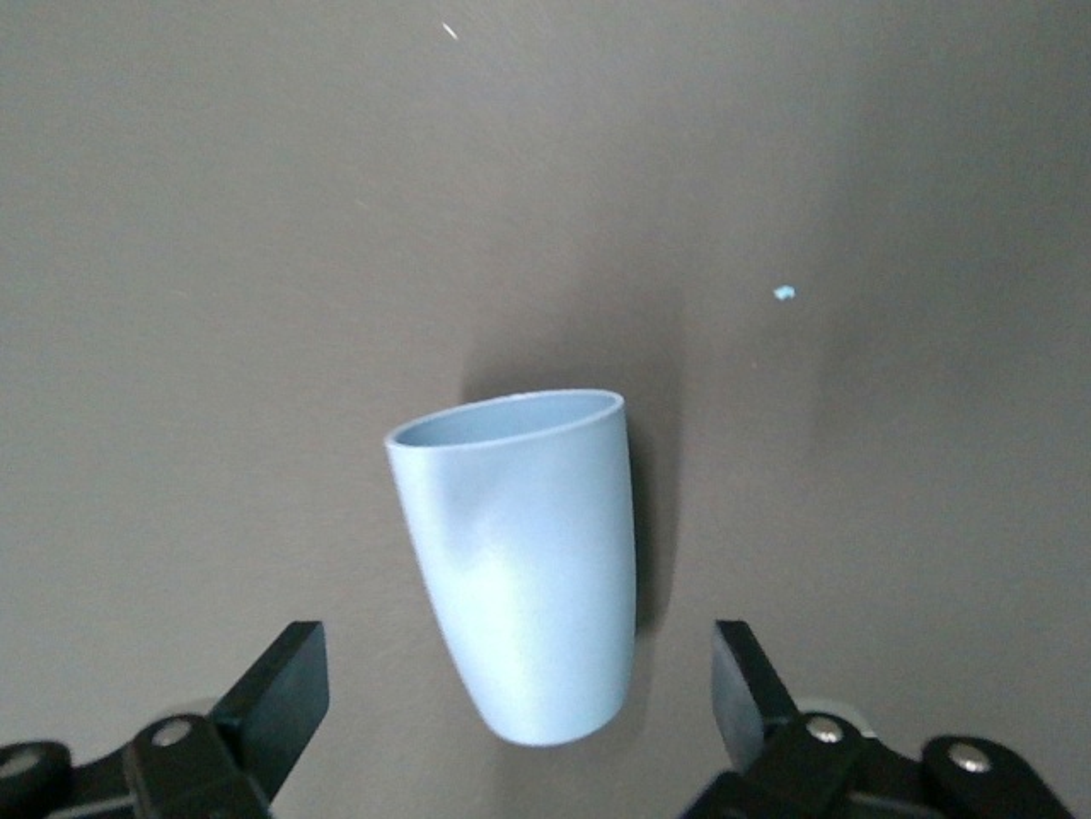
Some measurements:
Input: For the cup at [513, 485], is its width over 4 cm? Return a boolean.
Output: true
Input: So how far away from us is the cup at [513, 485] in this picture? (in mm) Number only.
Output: 211
